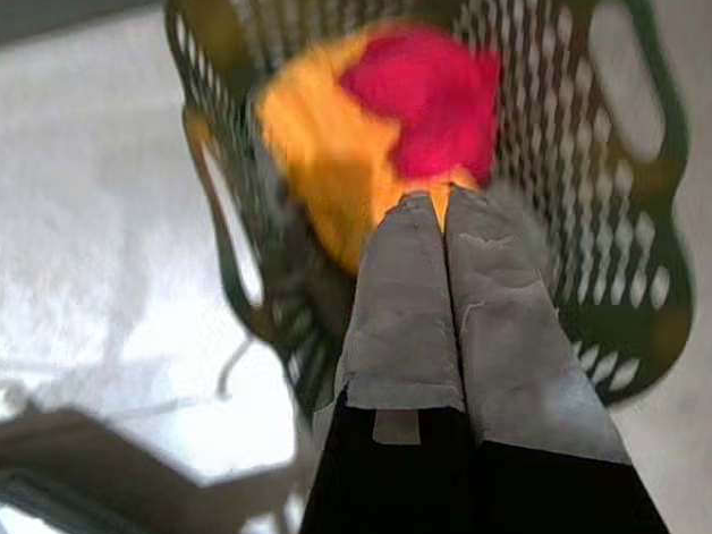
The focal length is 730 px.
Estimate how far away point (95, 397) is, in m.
0.723
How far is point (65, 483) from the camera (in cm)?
71.4
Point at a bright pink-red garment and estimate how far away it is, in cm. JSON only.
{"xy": [425, 84], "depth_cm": 61.8}
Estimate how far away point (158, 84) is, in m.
0.758
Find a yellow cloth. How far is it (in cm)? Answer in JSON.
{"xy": [329, 141], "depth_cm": 65.5}
